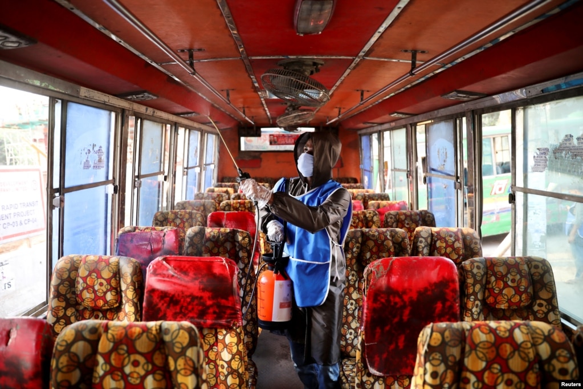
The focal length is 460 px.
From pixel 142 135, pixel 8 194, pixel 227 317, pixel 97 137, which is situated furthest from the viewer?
pixel 142 135

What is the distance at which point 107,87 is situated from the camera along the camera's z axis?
13.0ft

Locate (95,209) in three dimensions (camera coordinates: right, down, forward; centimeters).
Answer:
(-203, 15, 472)

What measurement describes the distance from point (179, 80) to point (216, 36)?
1808 mm

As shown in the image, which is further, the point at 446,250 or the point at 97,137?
the point at 97,137

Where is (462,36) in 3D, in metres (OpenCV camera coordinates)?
(1.13, -1.04, 3.00)

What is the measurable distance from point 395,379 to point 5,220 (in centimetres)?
263

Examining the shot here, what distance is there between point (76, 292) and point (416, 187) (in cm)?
640

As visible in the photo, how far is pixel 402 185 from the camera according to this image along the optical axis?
8766mm

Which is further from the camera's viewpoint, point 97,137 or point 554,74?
point 97,137

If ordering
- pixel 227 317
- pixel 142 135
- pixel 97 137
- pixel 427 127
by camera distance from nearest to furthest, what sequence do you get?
pixel 227 317 < pixel 97 137 < pixel 142 135 < pixel 427 127

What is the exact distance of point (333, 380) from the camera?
8.35 ft

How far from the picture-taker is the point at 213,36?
3.08 metres

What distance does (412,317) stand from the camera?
210cm

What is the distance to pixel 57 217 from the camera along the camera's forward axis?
12.2 ft

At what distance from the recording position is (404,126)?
26.5 ft

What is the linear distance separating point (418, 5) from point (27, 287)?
3.26m

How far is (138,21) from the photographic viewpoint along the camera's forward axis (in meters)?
2.65

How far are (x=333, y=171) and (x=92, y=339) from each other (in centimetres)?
1131

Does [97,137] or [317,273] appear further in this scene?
[97,137]

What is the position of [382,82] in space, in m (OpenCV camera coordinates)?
(1.02, -1.25, 5.09)

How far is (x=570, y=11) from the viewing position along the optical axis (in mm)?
2414

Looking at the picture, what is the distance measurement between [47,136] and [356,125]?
24.8ft
